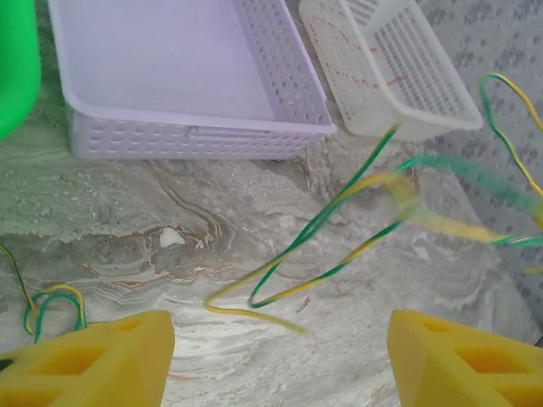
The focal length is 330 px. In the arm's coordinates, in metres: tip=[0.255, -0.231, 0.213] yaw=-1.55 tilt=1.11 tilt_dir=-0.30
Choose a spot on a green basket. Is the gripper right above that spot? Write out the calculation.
Green basket: at (19, 50)
Going straight down, the gripper lands at: (133, 379)
Offset right in the image ~ -0.122 m
Offset up in the image ~ 0.159 m
Image right, in the arm's axes = (cos(yaw), sin(yaw)) = (cos(-1.55), sin(-1.55)) = (0.021, -1.000)
Image up, in the arm's axes = (-sin(yaw), cos(yaw)) = (1.000, 0.021)
Move = offset right * image right + offset up * image up = -0.122 * (0.021, -1.000) + 0.159 * (1.000, 0.021) = (0.156, 0.125) m
Target = tip + move = (0.255, -0.231) + (0.156, 0.125) = (0.411, -0.106) m
Length of the move = sqrt(0.156**2 + 0.125**2) = 0.200 m
Lined up (within 0.02 m)? 0.200 >= 0.02, so no
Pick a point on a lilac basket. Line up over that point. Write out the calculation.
Lilac basket: at (166, 78)
Going straight down, the gripper lands at: (133, 379)
Offset right in the image ~ -0.035 m (as if seen from straight overhead; perspective puts the point's pixel right of the landing spot)
Offset up in the image ~ 0.293 m
Image right, in the arm's axes = (cos(yaw), sin(yaw)) = (cos(-1.55), sin(-1.55)) = (0.021, -1.000)
Image up, in the arm's axes = (-sin(yaw), cos(yaw)) = (1.000, 0.021)
Move = offset right * image right + offset up * image up = -0.035 * (0.021, -1.000) + 0.293 * (1.000, 0.021) = (0.292, 0.041) m
Target = tip + move = (0.255, -0.231) + (0.292, 0.041) = (0.547, -0.190) m
Length of the move = sqrt(0.292**2 + 0.041**2) = 0.295 m
Lined up to begin with (within 0.02 m)? 0.295 >= 0.02, so no
